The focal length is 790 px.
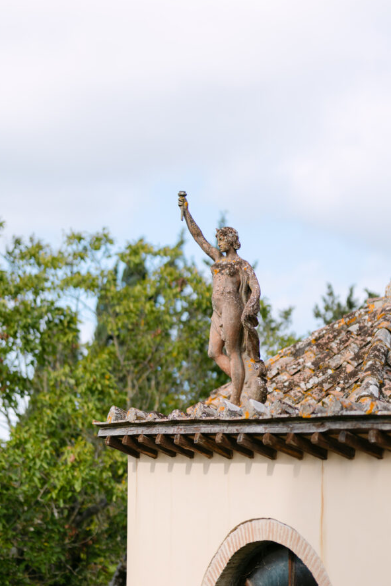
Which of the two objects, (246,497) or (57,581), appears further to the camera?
(57,581)

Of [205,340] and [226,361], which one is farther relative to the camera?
[205,340]

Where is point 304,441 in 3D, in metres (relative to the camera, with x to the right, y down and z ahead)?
(0.86, 1.16, 6.19)

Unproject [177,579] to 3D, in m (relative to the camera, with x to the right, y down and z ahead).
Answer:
(-0.18, 2.90, 8.02)

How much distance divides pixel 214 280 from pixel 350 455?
106 inches

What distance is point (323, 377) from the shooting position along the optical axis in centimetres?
818

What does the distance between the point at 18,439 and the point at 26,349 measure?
1965 mm

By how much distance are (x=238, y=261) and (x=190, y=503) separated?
2.49 metres

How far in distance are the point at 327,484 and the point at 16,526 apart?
10.2m

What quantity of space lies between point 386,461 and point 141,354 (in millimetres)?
12039

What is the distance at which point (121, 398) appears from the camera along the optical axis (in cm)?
1540

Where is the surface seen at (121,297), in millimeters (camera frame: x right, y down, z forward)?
(-1569, 91, 16809)

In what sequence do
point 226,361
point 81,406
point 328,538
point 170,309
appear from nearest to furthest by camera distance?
point 328,538 → point 226,361 → point 81,406 → point 170,309

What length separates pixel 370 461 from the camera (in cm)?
592

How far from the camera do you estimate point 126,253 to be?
56.1 ft

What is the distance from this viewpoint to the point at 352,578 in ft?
19.6

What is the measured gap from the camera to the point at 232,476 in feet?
24.3

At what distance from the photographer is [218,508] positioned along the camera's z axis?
753cm

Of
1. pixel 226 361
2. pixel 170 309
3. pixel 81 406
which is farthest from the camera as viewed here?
pixel 170 309

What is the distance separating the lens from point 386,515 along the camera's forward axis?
575 cm

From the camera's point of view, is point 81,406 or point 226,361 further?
point 81,406

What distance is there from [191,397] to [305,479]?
11522 millimetres

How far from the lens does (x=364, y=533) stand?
5927mm
